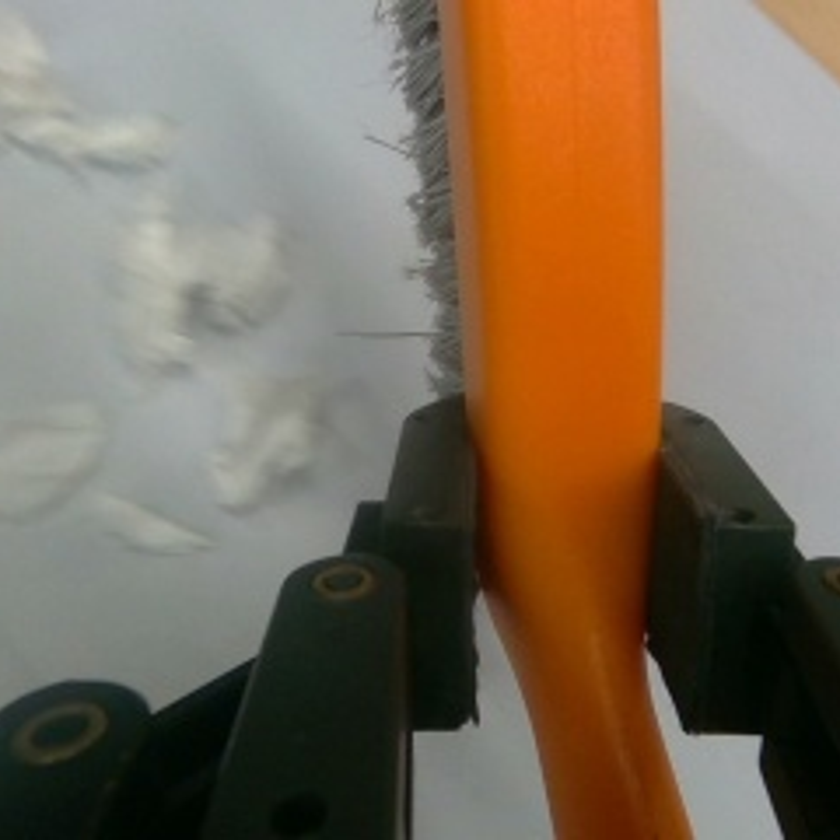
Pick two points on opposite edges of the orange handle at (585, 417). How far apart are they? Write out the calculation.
True size: about 2.1 cm
Edges: (473, 421), (655, 415)
Apparent size = sqrt((655 - 473)^2 + (421 - 415)^2) = 182 px
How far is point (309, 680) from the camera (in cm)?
5.8
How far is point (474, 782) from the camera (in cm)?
18.4
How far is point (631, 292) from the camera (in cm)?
8.5
